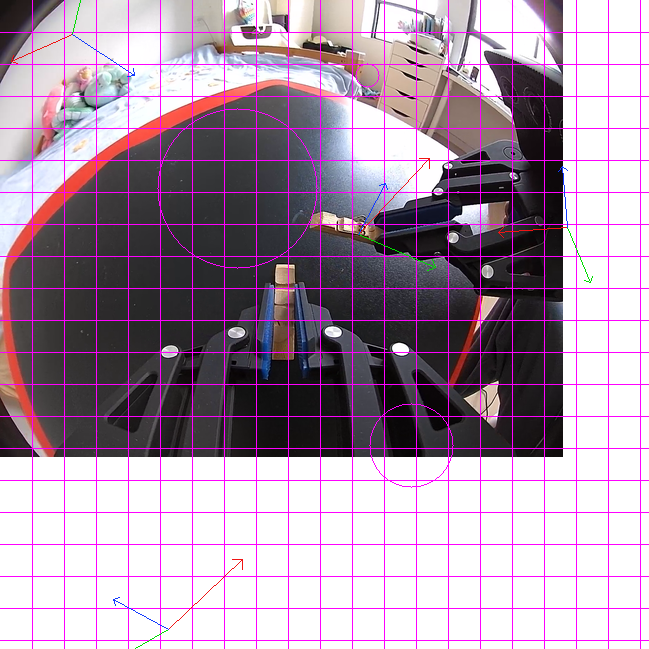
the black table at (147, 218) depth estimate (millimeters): 172
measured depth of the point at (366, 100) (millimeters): 1397
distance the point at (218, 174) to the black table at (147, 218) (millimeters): 82
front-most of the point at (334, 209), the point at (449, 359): point at (449, 359)
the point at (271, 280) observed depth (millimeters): 145
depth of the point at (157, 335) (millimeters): 117
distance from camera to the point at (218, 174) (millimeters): 204
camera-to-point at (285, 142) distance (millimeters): 240
